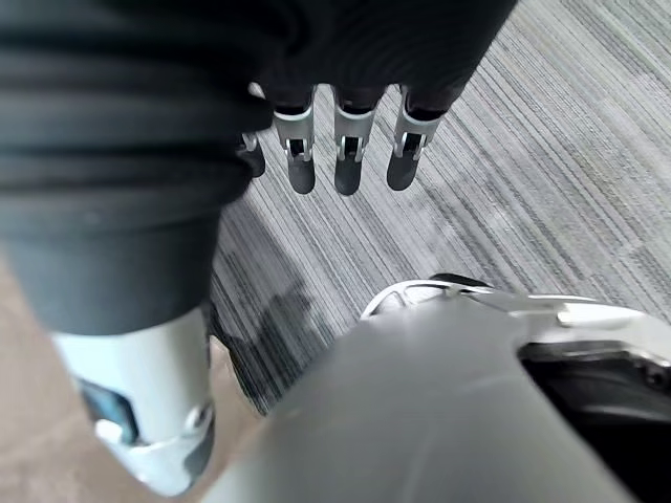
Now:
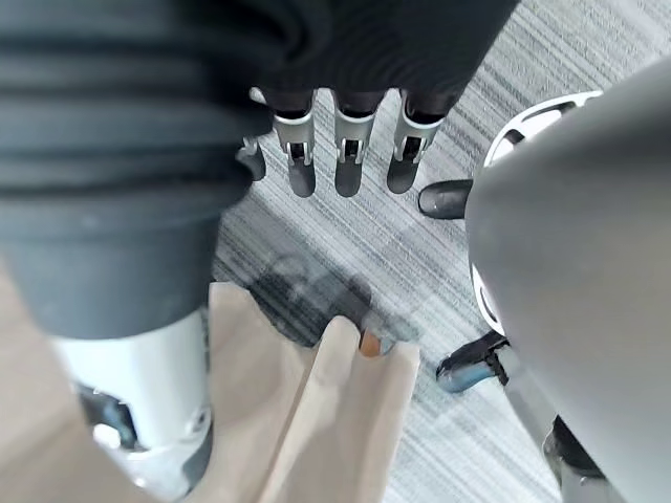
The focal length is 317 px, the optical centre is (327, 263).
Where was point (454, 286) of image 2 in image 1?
hidden
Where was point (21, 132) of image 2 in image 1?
on the gripper
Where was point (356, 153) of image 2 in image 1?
on the gripper
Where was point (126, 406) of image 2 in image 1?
on the gripper
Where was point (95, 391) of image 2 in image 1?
on the gripper
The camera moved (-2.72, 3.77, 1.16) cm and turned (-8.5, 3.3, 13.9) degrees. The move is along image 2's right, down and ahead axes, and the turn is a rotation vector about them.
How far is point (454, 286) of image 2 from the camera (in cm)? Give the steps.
In image 1: hidden, so can't triangulate
Depth ≈ 62.1 cm
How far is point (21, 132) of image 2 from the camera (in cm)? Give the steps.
In image 1: it moves with the camera, so can't triangulate
Depth ≈ 3.9 cm
